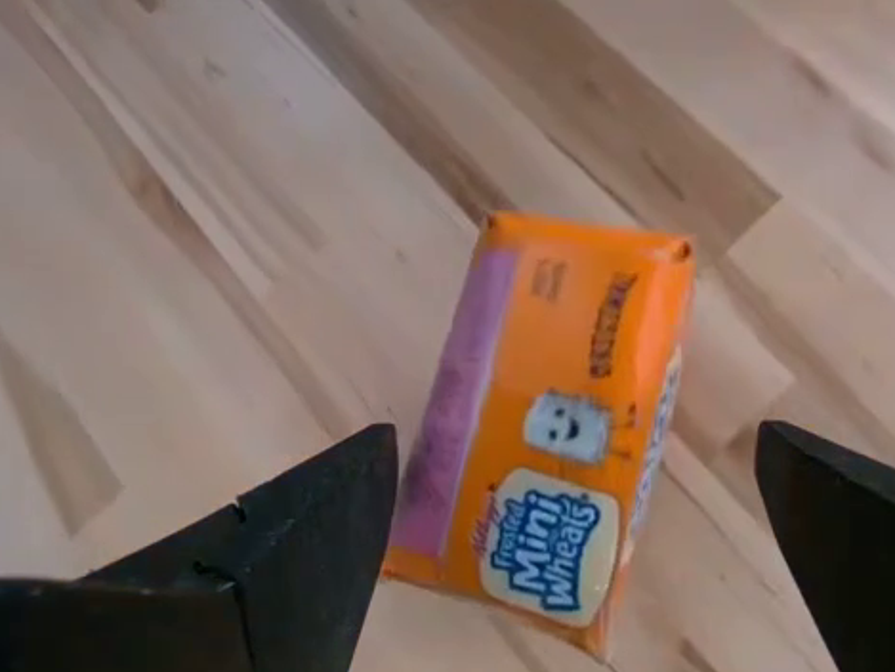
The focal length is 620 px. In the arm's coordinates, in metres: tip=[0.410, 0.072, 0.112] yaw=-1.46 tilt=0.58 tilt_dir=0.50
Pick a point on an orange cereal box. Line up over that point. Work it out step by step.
Orange cereal box: at (537, 451)
Spot straight below the gripper: (586, 446)
Gap right in the image ~ -0.007 m
Gap up in the image ~ -0.001 m
Image right, in the arm's axes = (cos(yaw), sin(yaw)) = (cos(-1.46), sin(-1.46)) = (0.111, -0.994)
Image up, in the arm's axes = (-sin(yaw), cos(yaw)) = (0.994, 0.111)
Move = gap right * image right + gap up * image up = -0.007 * (0.111, -0.994) + (-0.001) * (0.994, 0.111) = (-0.002, 0.007) m
Goal = tip + move = (0.410, 0.072) + (-0.002, 0.007) = (0.408, 0.079) m
Distance to move = sqrt((-0.002)**2 + 0.007**2) = 0.007 m
Already lined up (within 0.02 m)? 0.007 < 0.02, so yes
